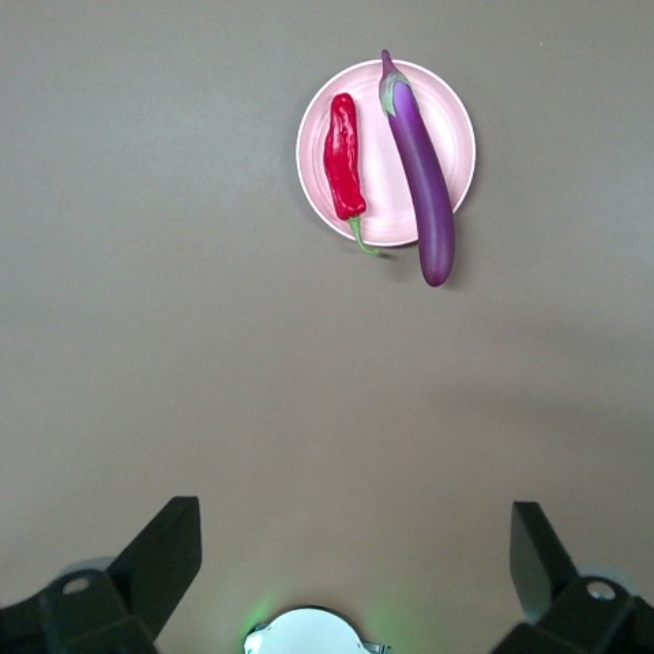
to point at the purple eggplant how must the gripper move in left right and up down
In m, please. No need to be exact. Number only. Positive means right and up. [0.05, 0.16]
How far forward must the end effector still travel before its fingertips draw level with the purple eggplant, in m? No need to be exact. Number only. 0.40
